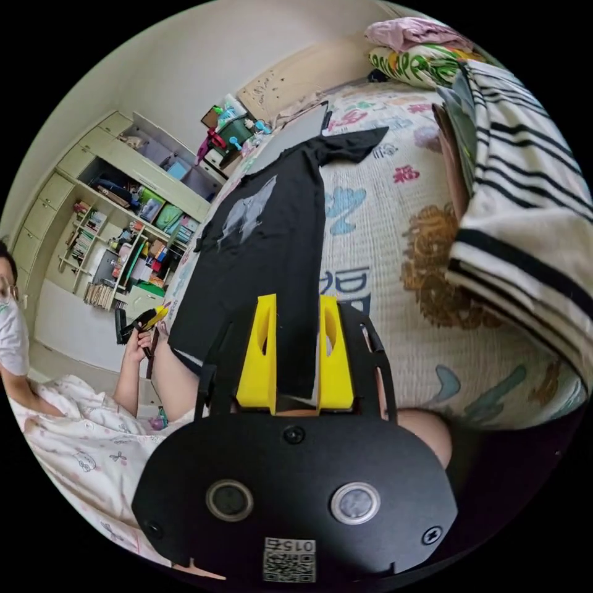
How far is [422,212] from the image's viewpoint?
22.0cm

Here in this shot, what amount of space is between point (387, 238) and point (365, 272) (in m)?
0.069

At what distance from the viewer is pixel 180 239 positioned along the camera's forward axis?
231.3cm

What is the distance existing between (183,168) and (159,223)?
1.144 meters

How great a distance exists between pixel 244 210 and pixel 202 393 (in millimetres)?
624

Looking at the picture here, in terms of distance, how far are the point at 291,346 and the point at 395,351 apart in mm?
154

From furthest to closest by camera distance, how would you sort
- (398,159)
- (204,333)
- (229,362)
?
(204,333) → (398,159) → (229,362)

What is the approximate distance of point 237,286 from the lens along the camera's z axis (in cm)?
40.1

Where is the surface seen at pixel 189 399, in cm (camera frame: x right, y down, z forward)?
(-36.8, 34.1, 48.2)

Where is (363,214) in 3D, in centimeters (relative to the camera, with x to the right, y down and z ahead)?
(12.5, -16.3, 29.0)

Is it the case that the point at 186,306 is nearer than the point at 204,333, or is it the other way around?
the point at 204,333

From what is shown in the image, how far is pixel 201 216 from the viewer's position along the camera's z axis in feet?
8.246

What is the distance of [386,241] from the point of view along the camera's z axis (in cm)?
24.6

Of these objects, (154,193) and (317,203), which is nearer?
(317,203)

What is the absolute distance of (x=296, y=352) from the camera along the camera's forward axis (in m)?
0.267

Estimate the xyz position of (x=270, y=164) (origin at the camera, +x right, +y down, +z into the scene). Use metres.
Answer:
(-0.111, -0.589, 0.618)

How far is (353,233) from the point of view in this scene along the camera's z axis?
29.0cm

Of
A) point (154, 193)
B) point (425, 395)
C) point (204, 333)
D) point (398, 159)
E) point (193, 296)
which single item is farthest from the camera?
point (154, 193)

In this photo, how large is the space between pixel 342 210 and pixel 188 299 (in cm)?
58.3

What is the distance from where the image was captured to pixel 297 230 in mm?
353

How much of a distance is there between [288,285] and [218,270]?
11.67 inches

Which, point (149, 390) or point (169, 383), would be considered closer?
point (169, 383)

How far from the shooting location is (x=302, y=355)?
0.261 m
